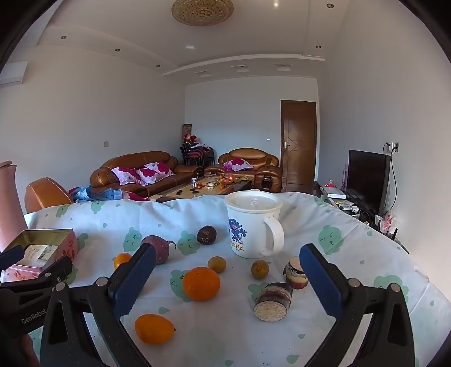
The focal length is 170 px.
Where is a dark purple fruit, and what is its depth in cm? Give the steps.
Location: (207, 233)
Endpoints: (204, 244), (209, 225)
Apparent span = √((209 - 204)² + (244 - 225)²) = 20 px
Real span ≈ 3.8 cm
Depth = focal length · real span / apparent span = 170 · 3.8 / 20 = 32.3 cm
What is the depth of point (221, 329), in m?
0.149
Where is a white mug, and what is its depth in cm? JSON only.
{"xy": [256, 231], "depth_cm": 26.1}
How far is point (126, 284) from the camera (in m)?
0.064
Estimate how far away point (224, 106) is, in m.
4.112
